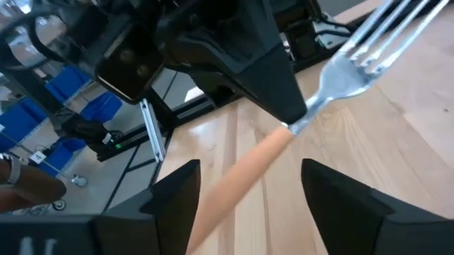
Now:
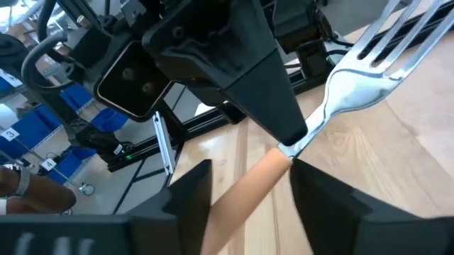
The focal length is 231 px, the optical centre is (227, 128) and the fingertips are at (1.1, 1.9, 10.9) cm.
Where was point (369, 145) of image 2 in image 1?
[357, 125]
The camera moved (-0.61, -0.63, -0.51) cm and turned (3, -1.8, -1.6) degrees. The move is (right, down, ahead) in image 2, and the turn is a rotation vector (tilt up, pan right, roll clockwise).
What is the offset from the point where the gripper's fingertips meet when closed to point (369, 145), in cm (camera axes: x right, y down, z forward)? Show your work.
Match in image 1: (357, 125)
Lens distortion: small
Without the rotation = (357, 125) rotated by (-3, 1.8, 1.6) degrees = (367, 141)
Shift in y = 141 - 145 = -4 px, too small to triangulate
Depth ≈ 29.4 cm
Right of the camera = (x - centre x) * depth / focal length = (369 - 227) * 29.4 / 231 = 18.1 cm
Down from the camera = (y - centre y) * depth / focal length = (145 - 128) * 29.4 / 231 = 2.2 cm
From the fingertips = (right, down, depth) - fingertips = (18.1, 2.2, 29.4) - (1.1, 1.9, 10.9) = (17.0, 0.3, 18.5) cm
Is that point where the fingertips would close? no
